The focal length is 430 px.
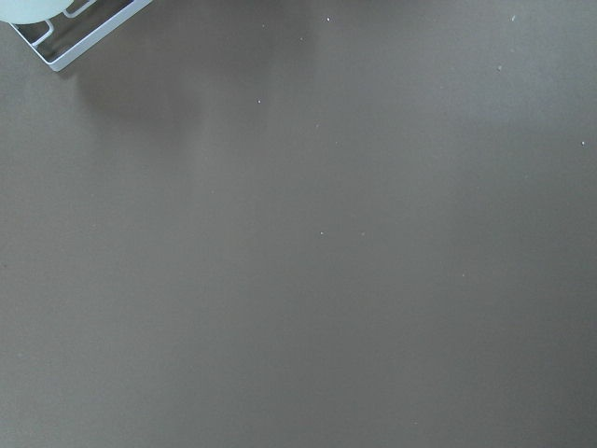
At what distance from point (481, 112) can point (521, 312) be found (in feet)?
0.653

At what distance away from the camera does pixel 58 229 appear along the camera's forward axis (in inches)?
15.02

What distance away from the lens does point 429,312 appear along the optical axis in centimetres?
40.4

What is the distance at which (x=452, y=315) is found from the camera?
1.331 ft

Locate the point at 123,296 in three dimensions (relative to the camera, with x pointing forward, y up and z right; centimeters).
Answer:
(38.0, -6.1, -15.3)

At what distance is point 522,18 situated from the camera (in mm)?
452

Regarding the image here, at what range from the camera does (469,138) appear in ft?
1.408

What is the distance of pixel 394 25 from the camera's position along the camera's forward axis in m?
0.436

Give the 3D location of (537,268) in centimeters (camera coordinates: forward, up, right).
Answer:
(42.0, -4.0, 23.1)

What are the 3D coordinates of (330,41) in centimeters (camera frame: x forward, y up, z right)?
(42.8, 18.2, 3.1)

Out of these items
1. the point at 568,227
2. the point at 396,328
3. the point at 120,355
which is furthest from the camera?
the point at 568,227

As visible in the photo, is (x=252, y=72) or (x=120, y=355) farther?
(x=252, y=72)

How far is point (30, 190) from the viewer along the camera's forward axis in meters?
0.383

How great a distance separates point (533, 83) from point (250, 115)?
0.291 meters

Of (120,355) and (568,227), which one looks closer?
(120,355)

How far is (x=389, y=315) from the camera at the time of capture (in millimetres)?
400

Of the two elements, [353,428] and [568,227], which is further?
[568,227]

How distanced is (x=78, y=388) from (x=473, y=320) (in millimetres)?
356

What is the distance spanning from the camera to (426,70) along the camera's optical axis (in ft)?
1.423

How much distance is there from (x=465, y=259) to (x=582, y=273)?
12.0 centimetres

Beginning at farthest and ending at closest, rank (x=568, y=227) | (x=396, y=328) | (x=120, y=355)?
(x=568, y=227) → (x=396, y=328) → (x=120, y=355)

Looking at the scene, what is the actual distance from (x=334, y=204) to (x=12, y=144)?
0.969 ft

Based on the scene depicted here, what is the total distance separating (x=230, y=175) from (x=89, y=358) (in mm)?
201
